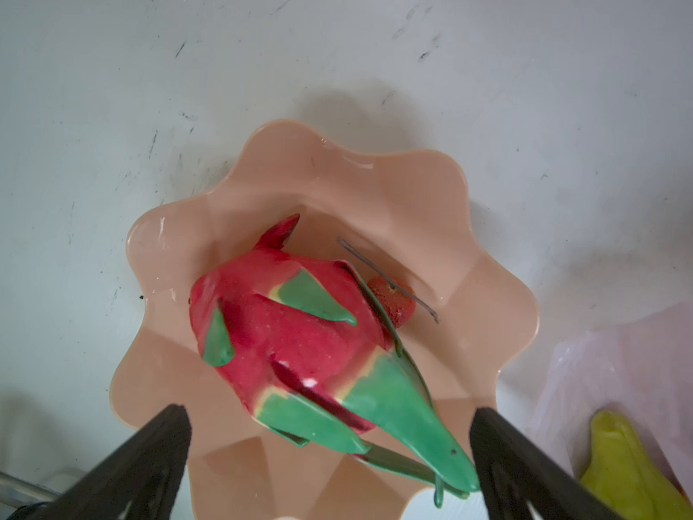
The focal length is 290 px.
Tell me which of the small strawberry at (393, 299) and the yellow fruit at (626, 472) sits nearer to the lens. small strawberry
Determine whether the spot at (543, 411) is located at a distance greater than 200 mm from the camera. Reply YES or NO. YES.
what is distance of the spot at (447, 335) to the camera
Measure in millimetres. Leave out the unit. 214
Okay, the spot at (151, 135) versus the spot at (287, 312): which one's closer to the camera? spot at (287, 312)
